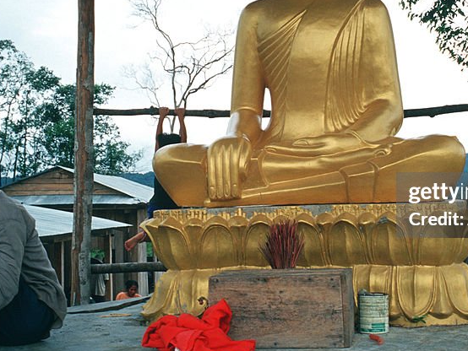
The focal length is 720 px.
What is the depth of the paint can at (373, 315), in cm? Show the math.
Endpoints: (372, 292), (372, 334)
Physical span ≈ 20.0 cm
Span in pixels = 334 - 292 = 42 px
Depth = focal length * physical span / span in pixels = 720 * 20.0 / 42 = 342.9 cm
